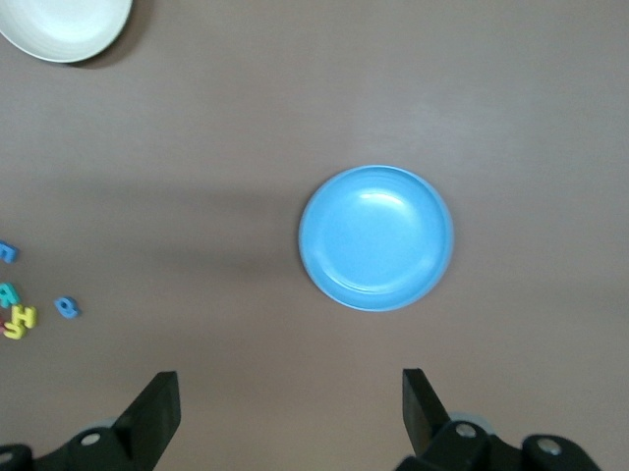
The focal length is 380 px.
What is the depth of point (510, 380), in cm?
55.2
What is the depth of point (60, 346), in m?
0.59
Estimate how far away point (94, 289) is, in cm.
56.4
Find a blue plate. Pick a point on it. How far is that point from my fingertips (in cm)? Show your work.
Where the fingertips would meet: pixel (291, 375), depth ≈ 16.4 cm
Blue plate: pixel (376, 235), depth ≈ 51.7 cm
Ahead = object depth - fingertip depth = 51.7 - 16.4 = 35.3 cm
Right of the fingertips ≈ 9.3 cm
Down from the fingertips ≈ -6.3 cm
Total distance = √(ahead² + right² + down²) = √(35.3² + 9.3² + (-6.3)²) = 37.0 cm
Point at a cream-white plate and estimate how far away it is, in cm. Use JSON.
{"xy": [53, 29], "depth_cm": 49.3}
